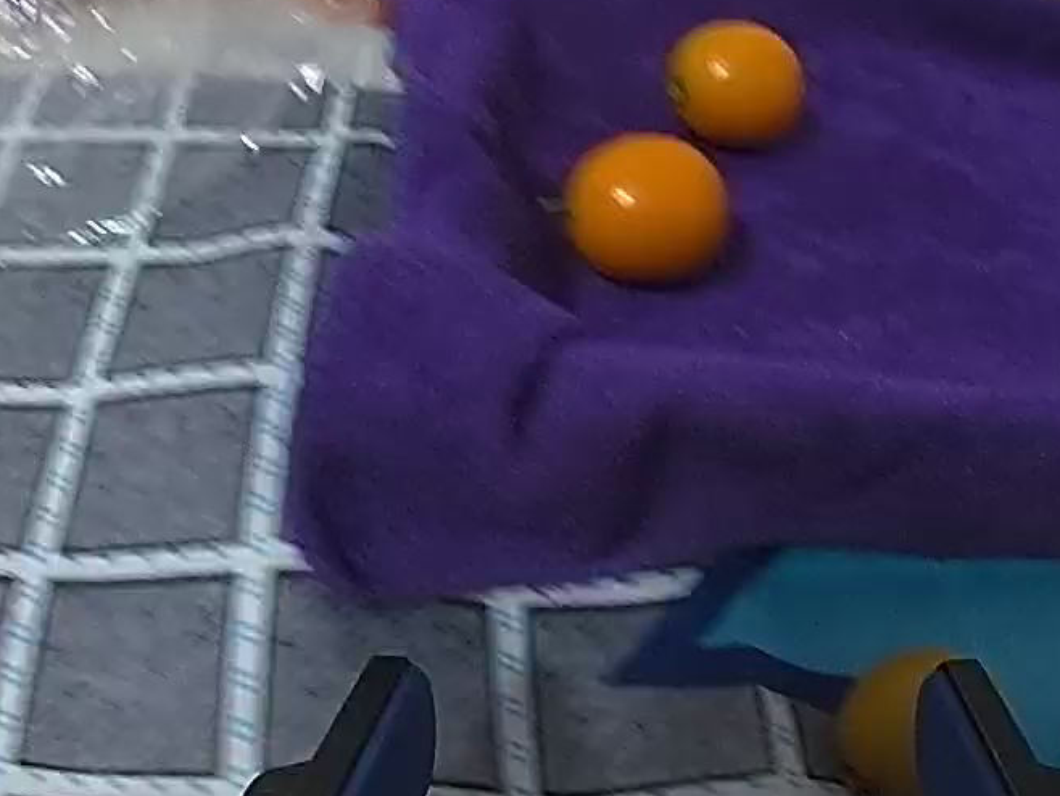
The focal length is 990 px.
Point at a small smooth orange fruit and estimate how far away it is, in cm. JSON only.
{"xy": [641, 195], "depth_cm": 19.4}
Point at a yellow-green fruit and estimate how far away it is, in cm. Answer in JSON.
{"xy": [873, 727], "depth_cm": 14.3}
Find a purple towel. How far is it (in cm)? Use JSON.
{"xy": [991, 319], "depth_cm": 22.9}
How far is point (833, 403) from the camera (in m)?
0.156
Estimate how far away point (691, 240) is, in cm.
19.8
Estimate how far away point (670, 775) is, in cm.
14.6
